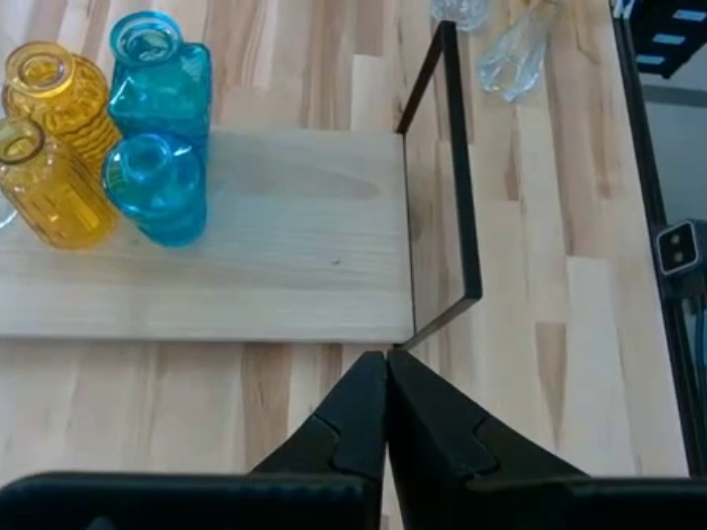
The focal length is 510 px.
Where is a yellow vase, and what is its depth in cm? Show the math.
Pixel: (49, 185)
Edge pixels: (17, 209), (77, 156)
Size in pixels = √((77 − 17)² + (209 − 156)²) = 80 px
Actual size ≈ 5.5 cm
Distance from the camera = focal length × actual size ÷ size in pixels = 510 × 5.5 ÷ 80 = 35.1 cm
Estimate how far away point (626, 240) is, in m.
0.521
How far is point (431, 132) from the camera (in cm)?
53.0
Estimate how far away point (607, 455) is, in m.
0.450
